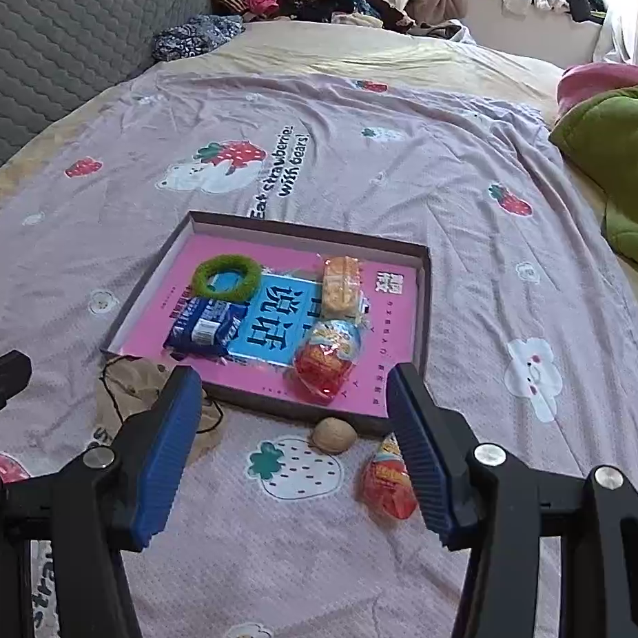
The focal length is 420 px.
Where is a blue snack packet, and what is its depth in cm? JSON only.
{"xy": [207, 325], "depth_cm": 39.7}
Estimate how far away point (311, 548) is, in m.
0.263
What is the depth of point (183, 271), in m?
0.486
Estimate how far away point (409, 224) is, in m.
0.546
